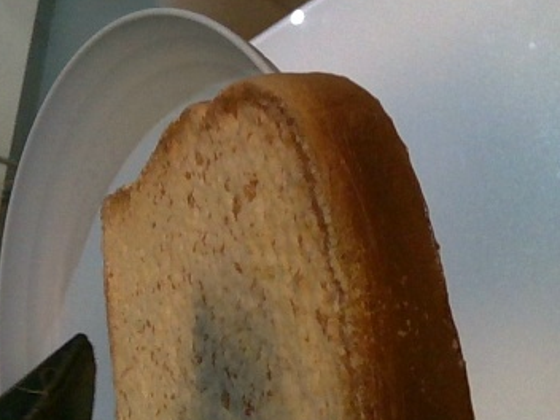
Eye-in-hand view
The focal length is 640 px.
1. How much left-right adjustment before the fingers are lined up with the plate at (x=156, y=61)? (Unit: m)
Left by 0.046m.
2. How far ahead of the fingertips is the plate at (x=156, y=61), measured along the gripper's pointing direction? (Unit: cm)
Approximately 11.2cm.
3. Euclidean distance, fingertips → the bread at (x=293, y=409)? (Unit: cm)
Approximately 1.4cm.
